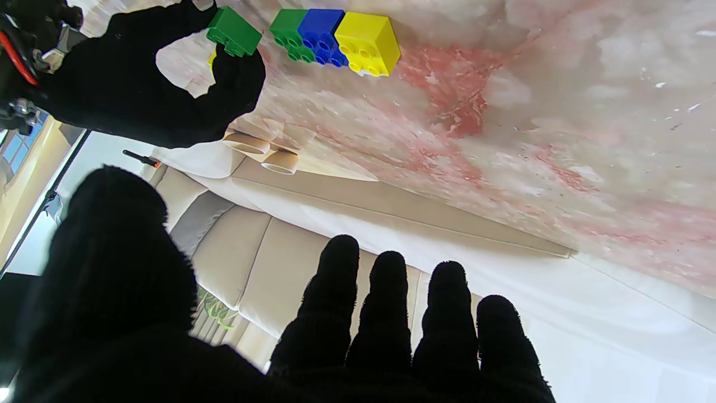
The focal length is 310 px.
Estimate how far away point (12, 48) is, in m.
0.18
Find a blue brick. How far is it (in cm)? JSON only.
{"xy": [321, 21], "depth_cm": 20.2}
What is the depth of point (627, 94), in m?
0.16
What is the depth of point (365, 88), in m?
0.28
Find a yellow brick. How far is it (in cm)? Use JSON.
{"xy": [369, 48], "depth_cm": 18.9}
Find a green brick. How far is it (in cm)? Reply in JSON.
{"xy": [232, 32], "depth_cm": 24.1}
